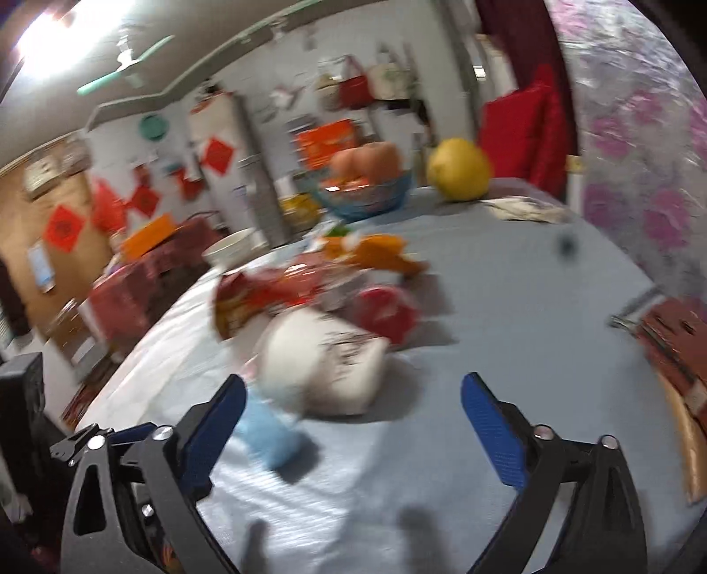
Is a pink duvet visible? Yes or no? no
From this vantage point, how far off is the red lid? Looks like 18.8 centimeters.
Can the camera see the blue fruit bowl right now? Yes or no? yes
